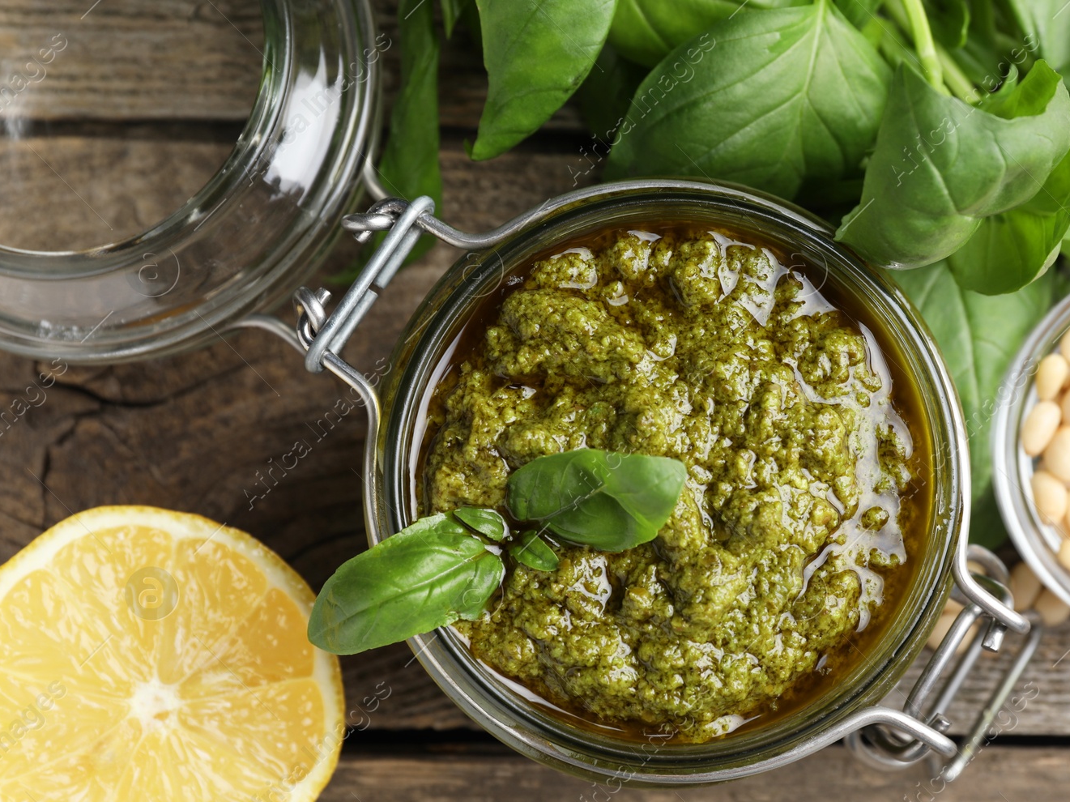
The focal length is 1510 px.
how wide would u say the glass jar rim near x=517, y=708 is
=> Around 9.6 cm, I'd say.
From where this photo was taken, how far away is the green pesto in jar?
=> Roughly 22.6 cm.
Do you know how wide the green pesto in jar is?
=> It measures about 7.8 cm.
